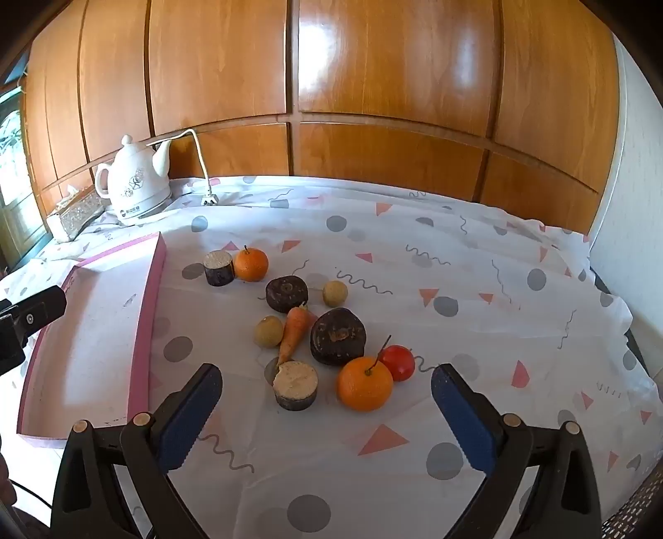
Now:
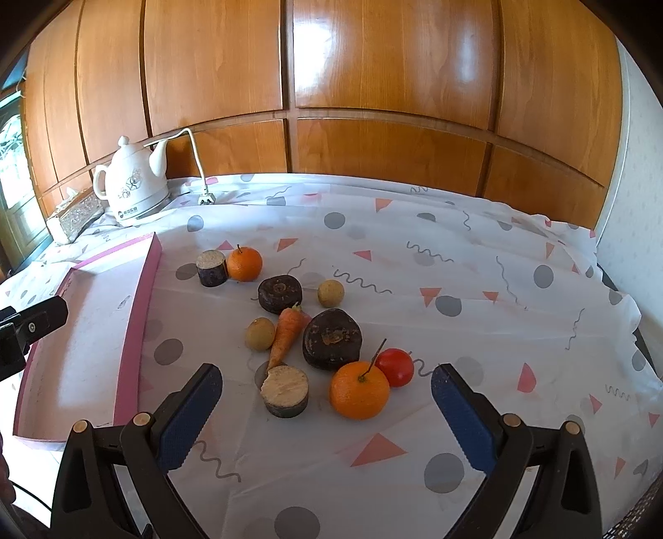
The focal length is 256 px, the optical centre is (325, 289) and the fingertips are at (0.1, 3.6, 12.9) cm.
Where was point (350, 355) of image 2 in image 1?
[356, 352]
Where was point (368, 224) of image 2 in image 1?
[368, 227]
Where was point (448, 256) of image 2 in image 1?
[446, 259]
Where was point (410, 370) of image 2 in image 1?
[411, 365]
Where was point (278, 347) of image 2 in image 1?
[287, 343]
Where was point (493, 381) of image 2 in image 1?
[488, 376]
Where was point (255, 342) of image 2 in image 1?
[264, 339]
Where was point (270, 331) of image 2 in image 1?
[279, 329]
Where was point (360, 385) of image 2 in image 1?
[366, 378]
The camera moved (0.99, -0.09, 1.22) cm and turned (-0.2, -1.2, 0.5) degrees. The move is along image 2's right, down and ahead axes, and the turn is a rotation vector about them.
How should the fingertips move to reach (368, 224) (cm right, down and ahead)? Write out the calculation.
Same point in image 1: (368, 227)
Lens distortion: small
With the camera's turn undone = (368, 227) rotated by (0.2, 1.2, -0.5) degrees = (373, 225)
Parallax in x = 373 - 368 = 5 px, too small to triangulate
Estimated depth: about 35.6 cm
Right of the camera: about 6.2 cm
Down from the camera: about -9.3 cm
From the fingertips = (right, down, depth) - fingertips = (6.2, -9.3, 35.6) - (0.1, 3.6, 12.9) = (6.1, -12.9, 22.7) cm
Would the fingertips close on that exact spot? no
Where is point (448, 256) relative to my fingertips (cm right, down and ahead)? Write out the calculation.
Same point in image 1: (446, 259)
Lens distortion: small
With the camera's turn undone = (446, 259) rotated by (0.2, 1.2, -0.5) degrees = (452, 257)
Parallax in x = 452 - 448 = 4 px, too small to triangulate
Estimated depth: about 31.4 cm
Right of the camera: about 16.7 cm
Down from the camera: about -4.3 cm
From the fingertips = (right, down, depth) - fingertips = (16.7, -4.3, 31.4) - (0.1, 3.6, 12.9) = (16.6, -7.9, 18.5) cm
Would the fingertips close on that exact spot? no
